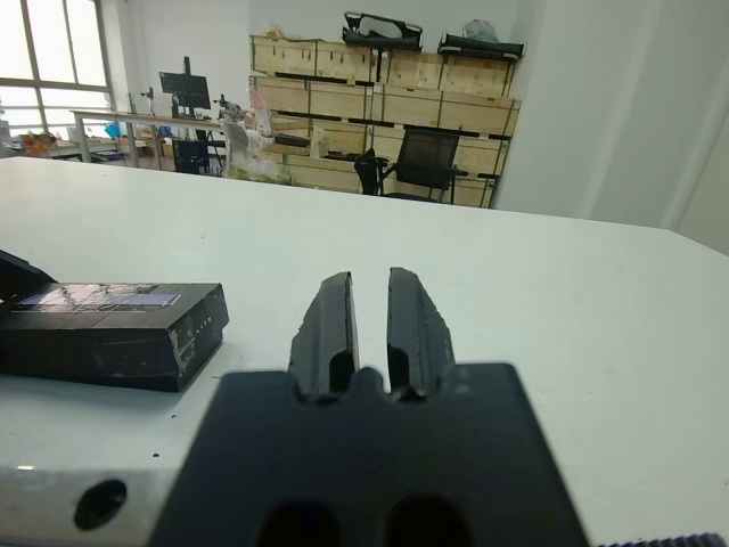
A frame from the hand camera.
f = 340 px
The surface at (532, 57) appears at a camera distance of 208.1 centimeters.
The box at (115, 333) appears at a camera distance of 14.8 centimeters.
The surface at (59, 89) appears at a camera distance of 354.4 centimeters.
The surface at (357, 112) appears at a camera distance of 258.9 centimeters.
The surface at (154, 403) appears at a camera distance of 15.2 centimeters.
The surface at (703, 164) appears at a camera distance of 200.8 centimeters.
